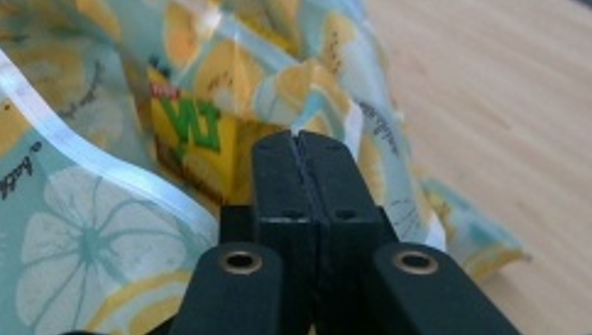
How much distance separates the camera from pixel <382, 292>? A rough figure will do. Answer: 3 inches
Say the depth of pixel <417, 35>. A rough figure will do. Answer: 17 inches
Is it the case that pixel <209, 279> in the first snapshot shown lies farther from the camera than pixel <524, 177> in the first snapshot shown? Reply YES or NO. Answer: NO
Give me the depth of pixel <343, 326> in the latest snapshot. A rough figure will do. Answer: 3 inches
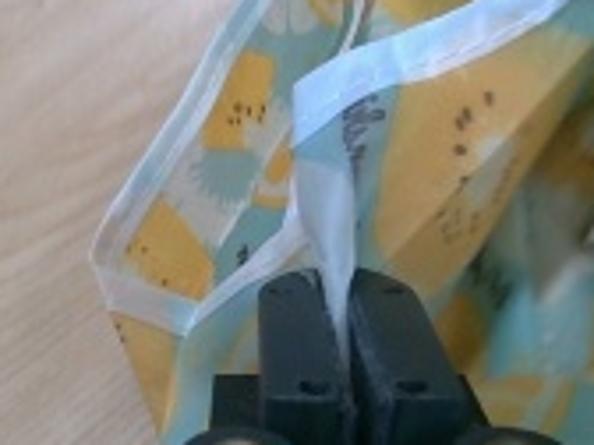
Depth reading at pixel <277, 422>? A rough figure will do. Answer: 3 inches
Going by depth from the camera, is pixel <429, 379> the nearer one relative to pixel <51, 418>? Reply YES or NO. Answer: YES
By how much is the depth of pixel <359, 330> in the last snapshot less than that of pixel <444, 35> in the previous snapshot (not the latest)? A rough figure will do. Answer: 13 inches
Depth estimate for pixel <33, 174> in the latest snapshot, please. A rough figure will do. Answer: 8 inches
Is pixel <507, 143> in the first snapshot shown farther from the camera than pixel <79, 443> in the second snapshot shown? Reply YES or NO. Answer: YES
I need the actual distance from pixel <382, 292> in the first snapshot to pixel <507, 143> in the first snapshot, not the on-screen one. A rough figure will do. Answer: 13 inches
